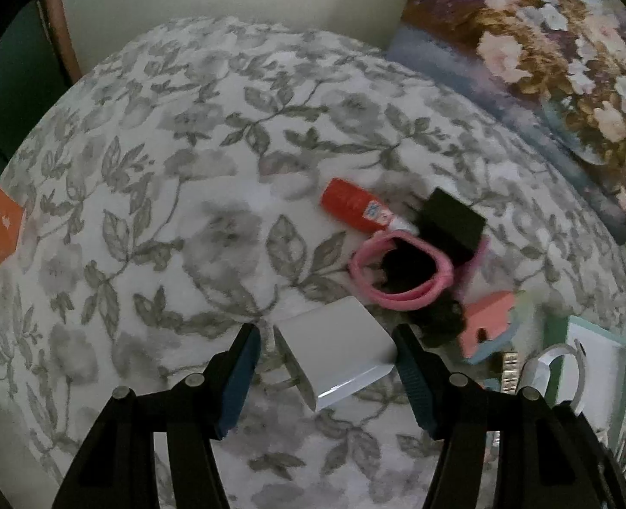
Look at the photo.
Input: Can you measure the white charger at <338, 348> to the surface at <421, 185>?
Output: 15.4cm
Input: Which one's nearer, the bedspread at <175, 206> or the white charger at <338, 348>?
Output: The white charger
Input: How far back is the surface at <280, 134> relative to the surface at <176, 274>, as seen by the camera?
Output: 5.2cm
Input: Which is the closer of the two, the surface at <460, 232> or the surface at <421, 185>?
Output: The surface at <460, 232>
Input: How far does the surface at <460, 232> sit from the bedspread at <175, 206>?
Output: 21.6cm
Input: the depth at the surface at <421, 332>?
Output: 14.3cm
Input: I want to know how far the surface at <450, 296> is from the camera.
Output: 14.8cm
Input: 30cm: is the surface at <199, 335> farther than that from the camera?
Output: No
